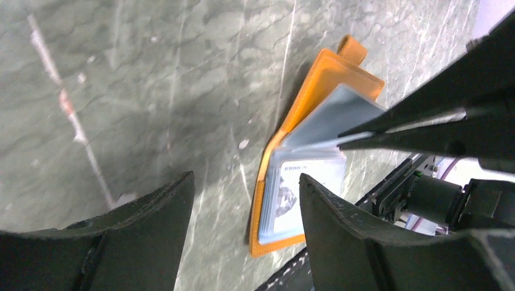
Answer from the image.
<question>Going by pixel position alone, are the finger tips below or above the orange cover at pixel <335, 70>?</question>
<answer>below</answer>
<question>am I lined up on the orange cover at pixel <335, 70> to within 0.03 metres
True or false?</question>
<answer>false</answer>
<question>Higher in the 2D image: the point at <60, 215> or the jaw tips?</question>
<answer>the jaw tips</answer>
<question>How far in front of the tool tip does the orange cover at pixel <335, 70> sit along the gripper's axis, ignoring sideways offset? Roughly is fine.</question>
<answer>0.07 metres</answer>
